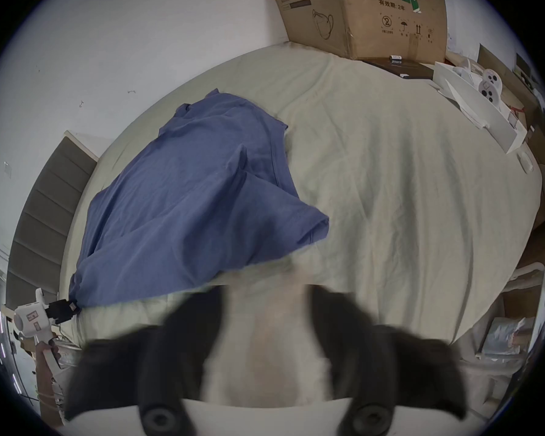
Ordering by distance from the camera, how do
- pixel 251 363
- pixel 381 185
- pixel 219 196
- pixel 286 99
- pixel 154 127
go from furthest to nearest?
pixel 154 127 > pixel 286 99 > pixel 219 196 > pixel 381 185 > pixel 251 363

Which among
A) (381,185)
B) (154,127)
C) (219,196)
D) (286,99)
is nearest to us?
(381,185)

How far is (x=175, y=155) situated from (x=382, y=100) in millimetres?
401

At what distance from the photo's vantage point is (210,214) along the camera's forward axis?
0.189 m

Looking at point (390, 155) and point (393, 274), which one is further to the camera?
point (390, 155)

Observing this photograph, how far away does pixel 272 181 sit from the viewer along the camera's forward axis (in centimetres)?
19.7

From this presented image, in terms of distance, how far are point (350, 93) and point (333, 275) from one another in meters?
0.305

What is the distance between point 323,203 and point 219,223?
0.114 metres

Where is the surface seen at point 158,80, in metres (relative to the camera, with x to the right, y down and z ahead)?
(-0.618, -0.764, 0.608)

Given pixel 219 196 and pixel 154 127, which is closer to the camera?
pixel 219 196

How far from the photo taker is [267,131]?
23.6cm

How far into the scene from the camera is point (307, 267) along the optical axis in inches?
5.93

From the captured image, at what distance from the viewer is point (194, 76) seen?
0.674 metres

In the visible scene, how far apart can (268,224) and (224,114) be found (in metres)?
0.259

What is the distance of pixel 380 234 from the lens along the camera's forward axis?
14.3 centimetres

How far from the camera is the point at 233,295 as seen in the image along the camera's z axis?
0.511 feet

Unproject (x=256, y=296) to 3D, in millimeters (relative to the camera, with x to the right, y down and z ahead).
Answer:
(-14, 73, 150)

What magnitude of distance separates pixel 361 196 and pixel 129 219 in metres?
0.380

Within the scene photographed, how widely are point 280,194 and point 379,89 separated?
30.6cm

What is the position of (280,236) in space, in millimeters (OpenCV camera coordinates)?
(7, 18, 164)

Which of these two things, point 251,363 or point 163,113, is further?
point 163,113

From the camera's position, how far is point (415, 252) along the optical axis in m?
0.125

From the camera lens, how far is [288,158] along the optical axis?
0.209m
